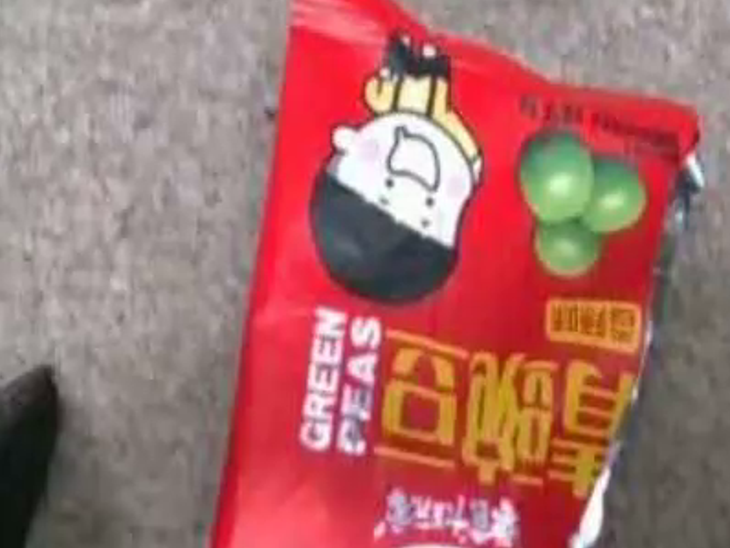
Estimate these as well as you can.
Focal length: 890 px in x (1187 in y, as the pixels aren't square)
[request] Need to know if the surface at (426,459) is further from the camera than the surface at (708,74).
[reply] No.
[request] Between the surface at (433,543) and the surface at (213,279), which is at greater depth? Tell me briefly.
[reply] Looks like the surface at (213,279).
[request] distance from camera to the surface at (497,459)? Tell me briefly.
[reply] Around 102 mm.
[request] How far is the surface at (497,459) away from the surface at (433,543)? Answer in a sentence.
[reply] That's roughly 10 mm.
